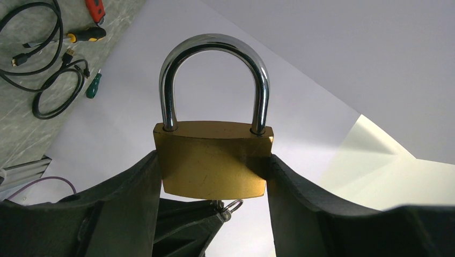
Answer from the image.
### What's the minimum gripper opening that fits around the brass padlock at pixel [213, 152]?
0.055 metres

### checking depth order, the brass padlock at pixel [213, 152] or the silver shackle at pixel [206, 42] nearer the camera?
the silver shackle

